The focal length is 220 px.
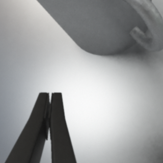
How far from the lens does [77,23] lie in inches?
6.43

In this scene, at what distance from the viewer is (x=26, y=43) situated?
266 mm

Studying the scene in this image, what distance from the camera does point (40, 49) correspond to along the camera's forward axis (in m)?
0.257

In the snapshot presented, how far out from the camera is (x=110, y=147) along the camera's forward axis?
204mm

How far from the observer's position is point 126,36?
7.71 inches

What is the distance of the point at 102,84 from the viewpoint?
0.220 meters
